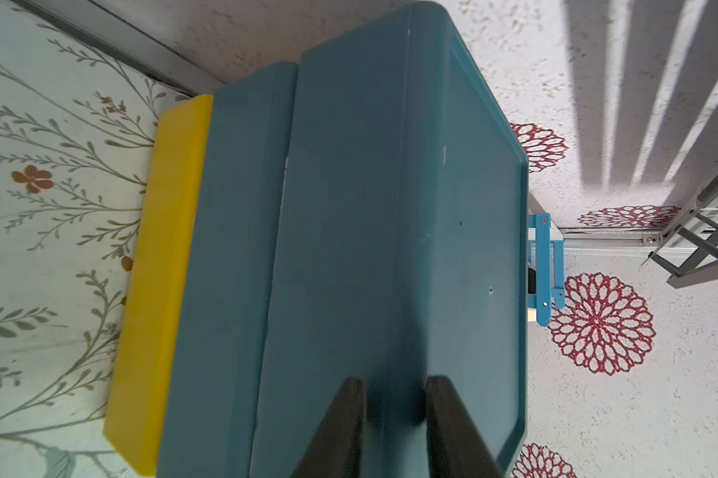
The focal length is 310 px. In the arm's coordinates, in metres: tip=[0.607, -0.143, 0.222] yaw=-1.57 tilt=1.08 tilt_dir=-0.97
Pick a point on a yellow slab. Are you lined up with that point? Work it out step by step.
Yellow slab: pixel (157, 279)
Going straight down, the gripper lands at: (403, 392)
Gap right in the picture ≈ -0.009 m
Gap up in the picture ≈ 0.023 m
Picture right, in the arm's axes = (cos(yaw), sin(yaw)) = (cos(-1.57), sin(-1.57)) = (0.001, -1.000)
Picture up, in the arm's axes = (-sin(yaw), cos(yaw)) = (1.000, 0.001)
Move = gap right × picture right + gap up × picture up = -0.009 × (0.001, -1.000) + 0.023 × (1.000, 0.001) = (0.023, 0.009) m
Goal = tip + move = (0.607, -0.143) + (0.023, 0.009) = (0.630, -0.134) m
Distance to move = √(0.023² + 0.009²) = 0.025 m
Lined up (within 0.02 m)? 0.025 ≥ 0.02, so no
